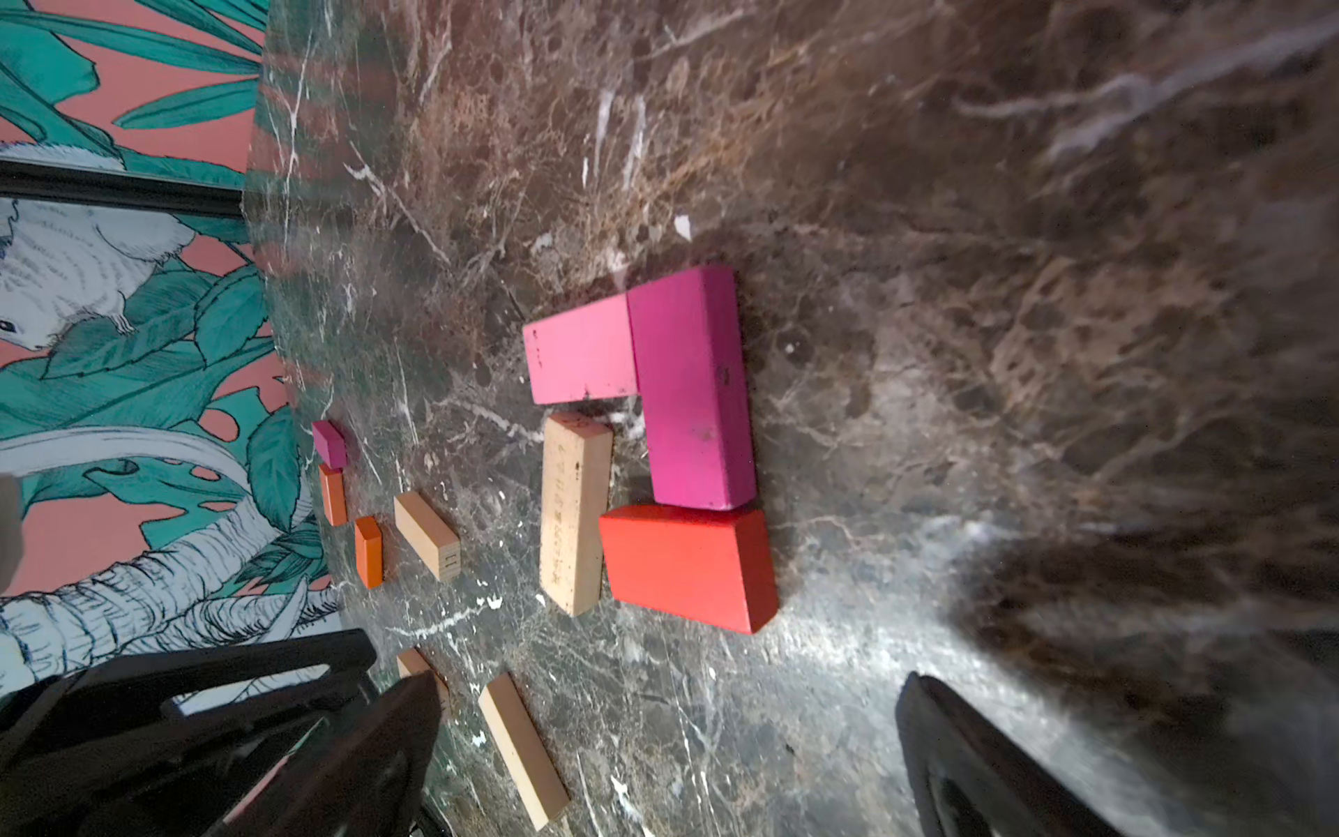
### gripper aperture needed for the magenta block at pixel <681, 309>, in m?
That'd be about 0.031 m.

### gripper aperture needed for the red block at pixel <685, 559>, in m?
That'd be about 0.032 m.

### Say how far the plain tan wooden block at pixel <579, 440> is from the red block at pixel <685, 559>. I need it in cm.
About 5.6 cm apart.

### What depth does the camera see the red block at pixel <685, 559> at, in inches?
It's about 5.5 in away.

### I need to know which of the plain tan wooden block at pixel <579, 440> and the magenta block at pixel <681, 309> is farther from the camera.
The more distant is the plain tan wooden block.

